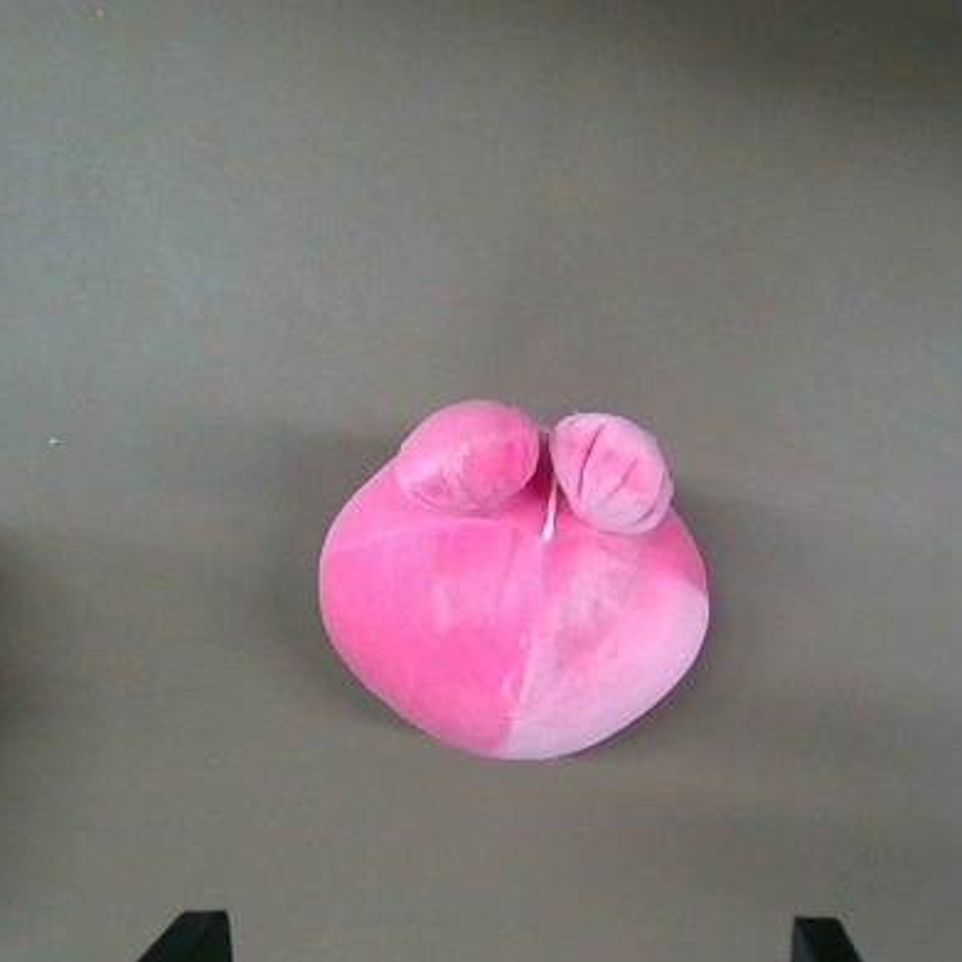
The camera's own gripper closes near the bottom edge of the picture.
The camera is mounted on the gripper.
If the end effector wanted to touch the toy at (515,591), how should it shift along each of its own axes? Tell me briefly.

You'd move 1.6 centimeters left, 3.3 centimeters up and 24.3 centimeters forward.

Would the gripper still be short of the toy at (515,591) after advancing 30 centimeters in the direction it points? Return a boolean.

False

